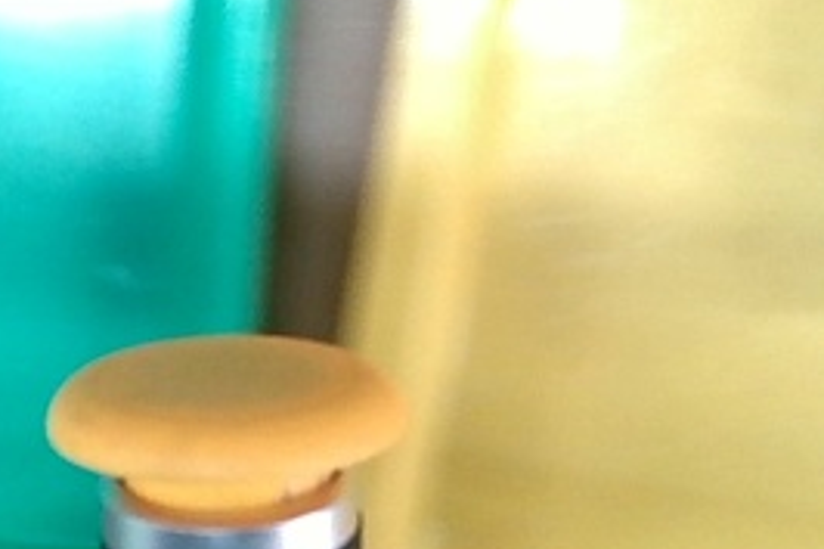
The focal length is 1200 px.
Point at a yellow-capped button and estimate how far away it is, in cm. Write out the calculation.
Position in the image: (236, 429)
Edges: (48, 429), (401, 429)
Span in pixels = 401 − 48 = 353 px
True span ≈ 3.9 cm
Depth = focal length × true span / span in pixels = 1200 × 3.9 / 353 = 13.3 cm
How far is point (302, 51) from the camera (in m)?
0.250
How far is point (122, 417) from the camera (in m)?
0.131
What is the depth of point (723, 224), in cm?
25.7
